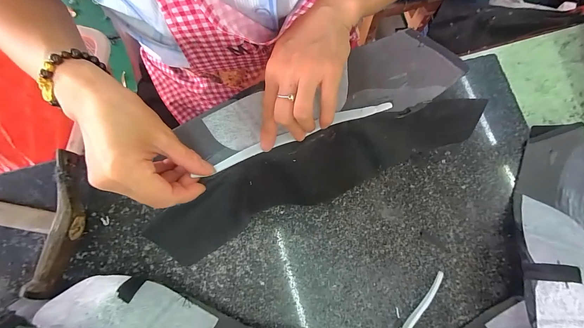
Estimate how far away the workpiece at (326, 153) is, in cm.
27.2
